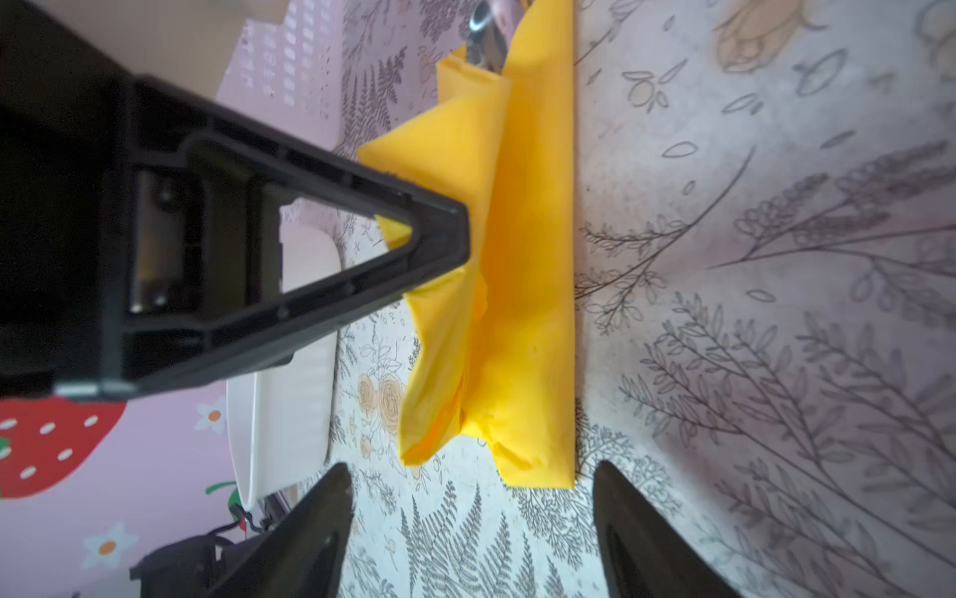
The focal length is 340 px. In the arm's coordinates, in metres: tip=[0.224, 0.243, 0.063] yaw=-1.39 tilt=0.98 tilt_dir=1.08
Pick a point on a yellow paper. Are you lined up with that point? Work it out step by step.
Yellow paper: at (489, 148)
Where the gripper would land if lowered vertically: (560, 444)
Offset right in the picture ≈ 0.012 m (measured in the arm's xy plane; from this camera angle, the point appears left of the landing spot)
Offset up in the picture ≈ 0.086 m
Picture right, in the arm's axes = (cos(yaw), sin(yaw)) = (cos(-1.39), sin(-1.39)) = (0.180, -0.984)
Picture up, in the arm's axes = (-sin(yaw), cos(yaw)) = (0.984, 0.180)
Move = offset right × picture right + offset up × picture up = 0.012 × (0.180, -0.984) + 0.086 × (0.984, 0.180) = (0.087, 0.004) m
New position = tip + move = (0.224, 0.243) + (0.087, 0.004) = (0.311, 0.247) m
Distance to move = √(0.087² + 0.004²) = 0.087 m
Lined up (within 0.02 m)? 0.087 ≥ 0.02, so no
